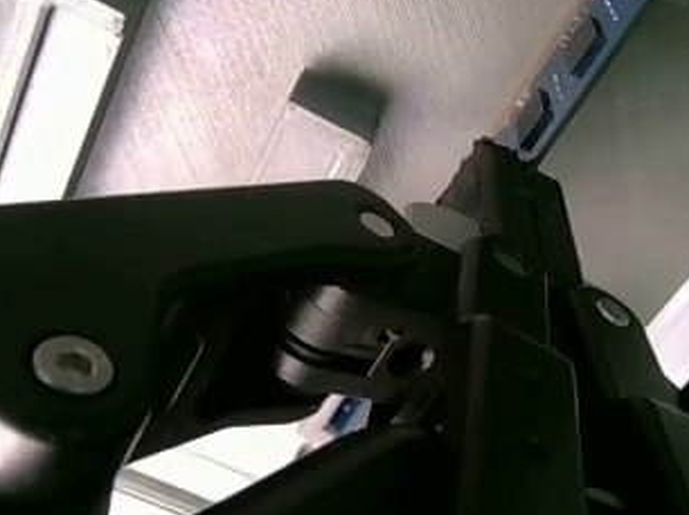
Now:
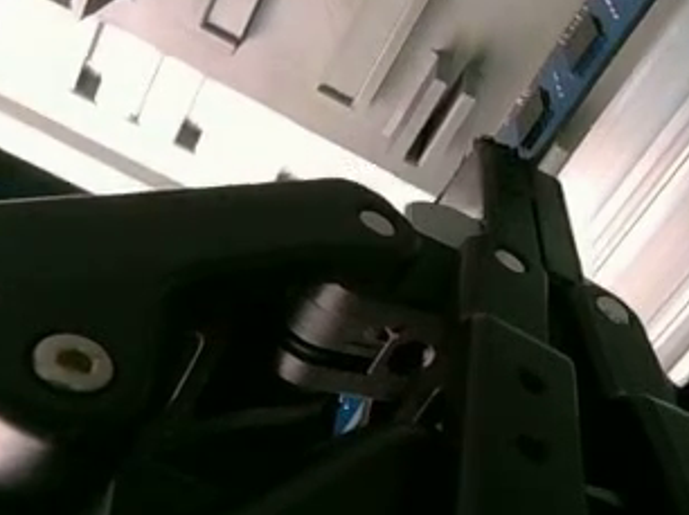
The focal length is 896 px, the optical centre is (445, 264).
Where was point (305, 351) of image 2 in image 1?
moved
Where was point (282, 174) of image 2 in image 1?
hidden
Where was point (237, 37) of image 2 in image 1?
hidden
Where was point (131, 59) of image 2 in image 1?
out of view
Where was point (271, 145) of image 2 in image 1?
hidden
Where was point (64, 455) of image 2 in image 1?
on the gripper
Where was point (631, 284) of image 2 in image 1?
out of view
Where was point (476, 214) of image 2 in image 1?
moved
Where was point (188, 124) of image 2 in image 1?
out of view
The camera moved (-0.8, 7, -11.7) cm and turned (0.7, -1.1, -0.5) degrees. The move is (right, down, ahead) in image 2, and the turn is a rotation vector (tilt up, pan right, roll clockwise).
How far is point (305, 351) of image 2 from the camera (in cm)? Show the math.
Match in image 1: it moved, so can't triangulate
Depth ~ 11.2 cm
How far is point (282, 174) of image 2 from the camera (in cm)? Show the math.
Match in image 1: hidden, so can't triangulate
Depth ~ 33.9 cm
